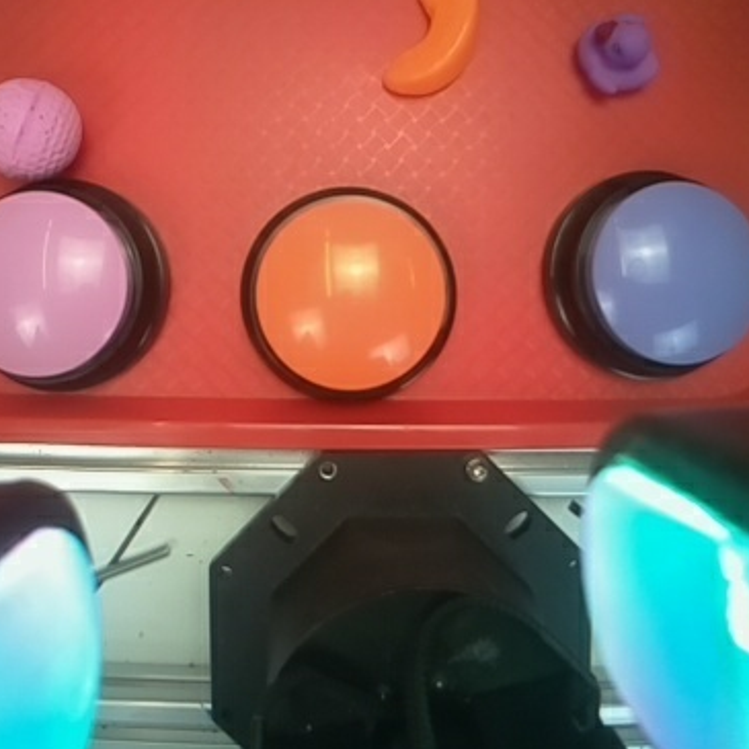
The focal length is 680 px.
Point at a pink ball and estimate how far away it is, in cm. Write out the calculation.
Location: (29, 126)
Edge pixels: (27, 79), (27, 181)
Size in pixels = 181 - 79 = 102 px
Real size ~ 3.9 cm
Depth = focal length * real size / size in pixels = 680 * 3.9 / 102 = 26.0 cm
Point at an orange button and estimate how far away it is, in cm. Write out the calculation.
Location: (345, 292)
Edge pixels: (348, 189), (348, 399)
Size in pixels = 399 - 189 = 210 px
Real size ~ 7.9 cm
Depth = focal length * real size / size in pixels = 680 * 7.9 / 210 = 25.6 cm
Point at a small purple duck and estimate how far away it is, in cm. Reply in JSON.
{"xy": [618, 56], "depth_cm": 27.2}
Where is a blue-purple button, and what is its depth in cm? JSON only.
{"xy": [667, 276], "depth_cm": 25.6}
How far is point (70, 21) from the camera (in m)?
0.289
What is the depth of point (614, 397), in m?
0.286
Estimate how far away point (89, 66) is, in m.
0.288
